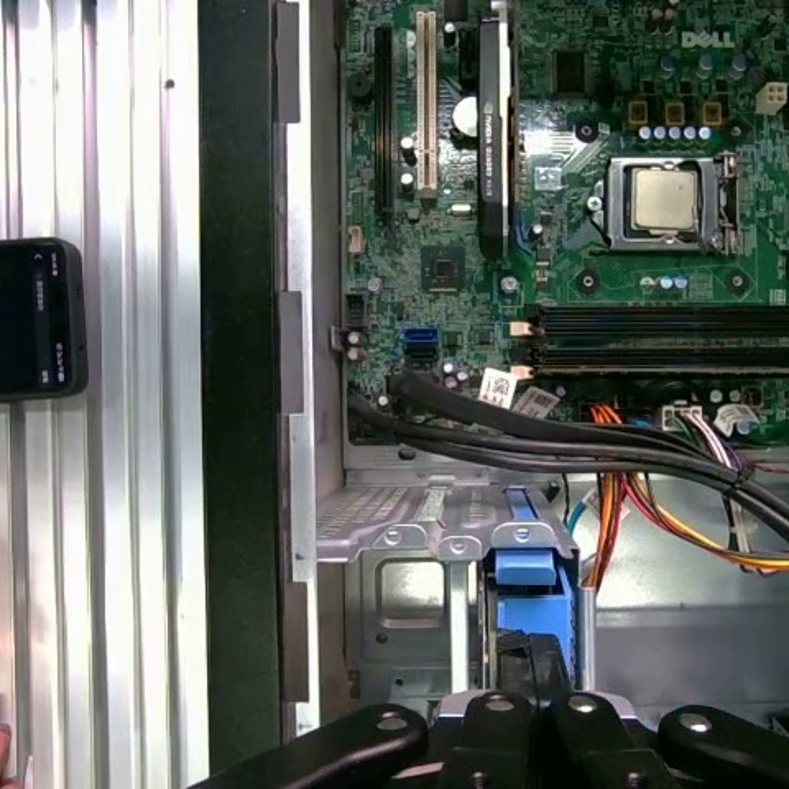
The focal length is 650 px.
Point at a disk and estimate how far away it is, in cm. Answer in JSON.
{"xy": [523, 559], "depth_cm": 17.9}
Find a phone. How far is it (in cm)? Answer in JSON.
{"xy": [22, 322], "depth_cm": 31.9}
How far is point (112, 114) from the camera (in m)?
0.332
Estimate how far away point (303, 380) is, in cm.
17.0
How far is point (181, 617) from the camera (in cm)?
33.4
